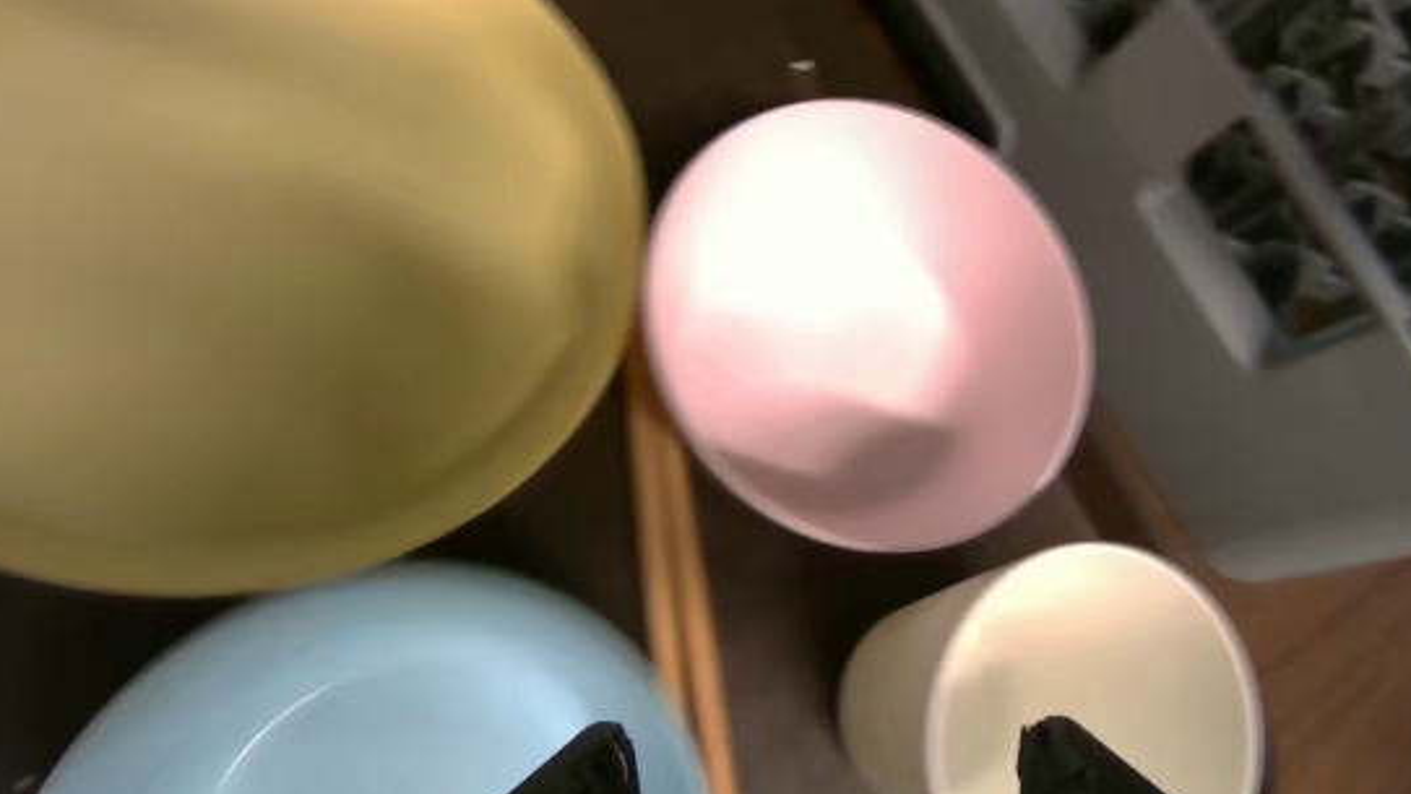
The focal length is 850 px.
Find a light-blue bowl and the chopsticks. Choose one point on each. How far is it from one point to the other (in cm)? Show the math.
Light-blue bowl: pixel (295, 751), depth ≈ 19.0 cm
Chopsticks: pixel (672, 594), depth ≈ 22.7 cm
Gap across the image ≈ 8.5 cm
Depth gap = 22.7 - 19.0 = 3.7 cm
Total distance = sqrt(gap across the image^2 + depth gap^2) = sqrt(8.5^2 + 3.7^2) = 9.3 cm
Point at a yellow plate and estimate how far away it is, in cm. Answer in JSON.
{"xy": [266, 256], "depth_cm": 21.2}
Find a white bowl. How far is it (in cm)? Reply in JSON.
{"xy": [868, 305], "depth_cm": 25.7}
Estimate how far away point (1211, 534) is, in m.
0.280
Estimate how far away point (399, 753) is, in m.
0.199
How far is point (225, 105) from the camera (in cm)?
21.6
